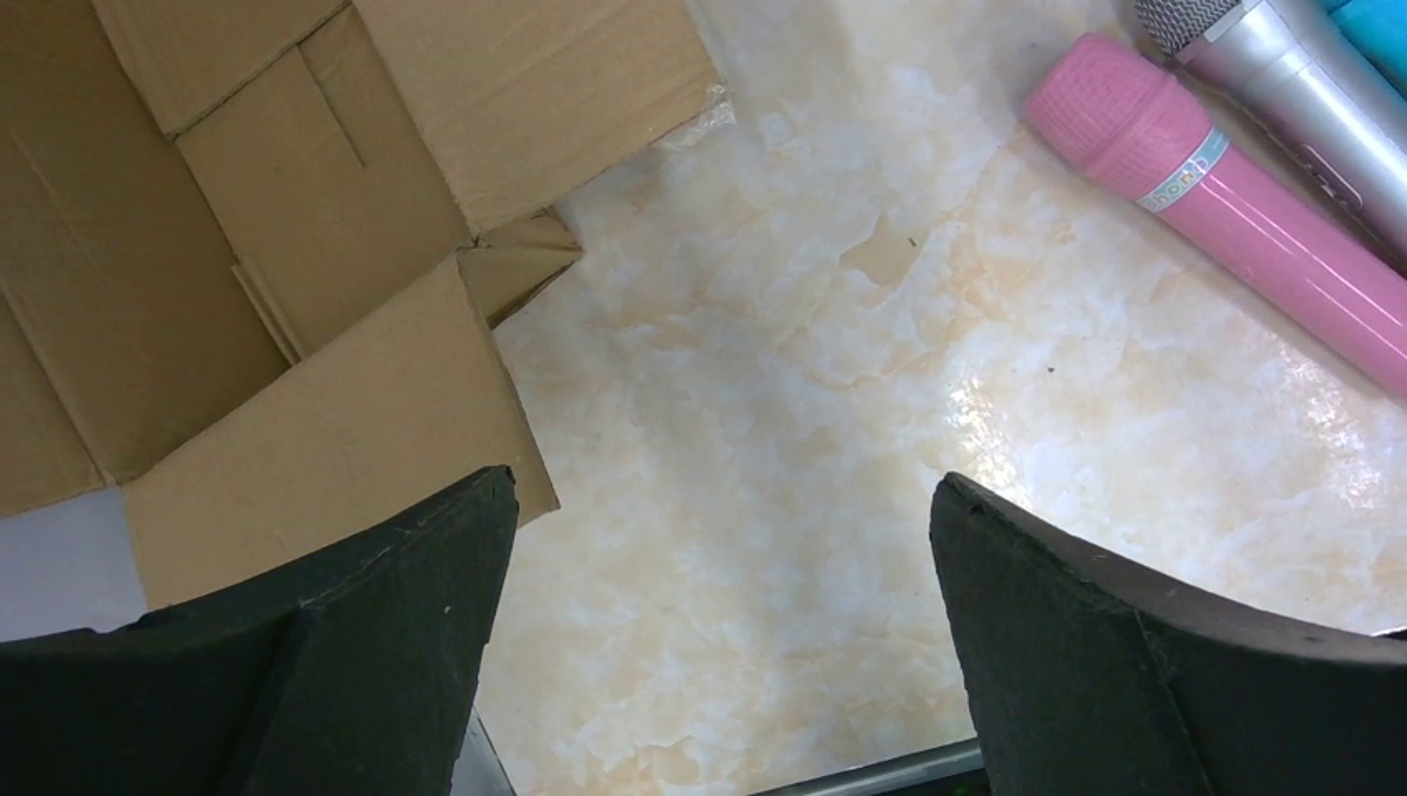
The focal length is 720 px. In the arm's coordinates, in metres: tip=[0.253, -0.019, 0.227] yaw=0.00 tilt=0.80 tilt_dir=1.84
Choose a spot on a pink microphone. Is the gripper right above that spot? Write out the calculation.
Pink microphone: pixel (1115, 115)
Where the gripper would land: (828, 393)
Gap right in the image: about 0.112 m
Gap up in the image: about 0.114 m
Image right, in the arm's axes = (cos(yaw), sin(yaw)) = (cos(0.00), sin(0.00)) = (1.000, 0.000)
Image up, in the arm's axes = (-sin(yaw), cos(yaw)) = (0.000, 1.000)
Move = gap right * image right + gap up * image up = 0.112 * (1.000, 0.000) + 0.114 * (0.000, 1.000) = (0.112, 0.114) m
Target = tip + move = (0.253, -0.019) + (0.112, 0.114) = (0.365, 0.095) m
Length of the move = sqrt(0.112^2 + 0.114^2) = 0.160 m
Lined up (within 0.02 m)? 0.160 >= 0.02, so no
